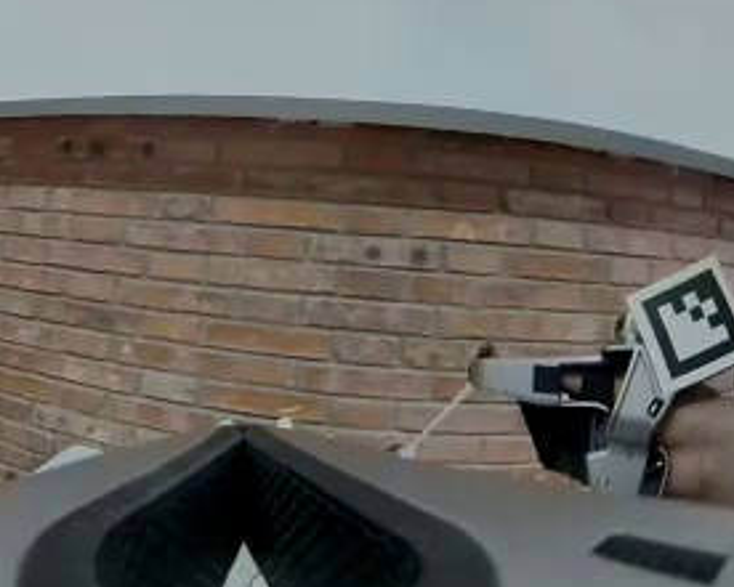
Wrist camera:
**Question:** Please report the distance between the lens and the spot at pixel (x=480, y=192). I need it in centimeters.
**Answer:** 75 centimeters

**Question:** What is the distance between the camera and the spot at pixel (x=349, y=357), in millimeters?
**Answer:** 731 millimeters

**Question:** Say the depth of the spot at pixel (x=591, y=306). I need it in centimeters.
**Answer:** 80 centimeters

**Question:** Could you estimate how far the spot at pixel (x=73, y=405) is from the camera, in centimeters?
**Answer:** 65 centimeters

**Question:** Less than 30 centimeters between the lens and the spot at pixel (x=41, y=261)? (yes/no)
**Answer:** no

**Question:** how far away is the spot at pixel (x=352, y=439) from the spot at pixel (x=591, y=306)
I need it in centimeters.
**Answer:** 52 centimeters

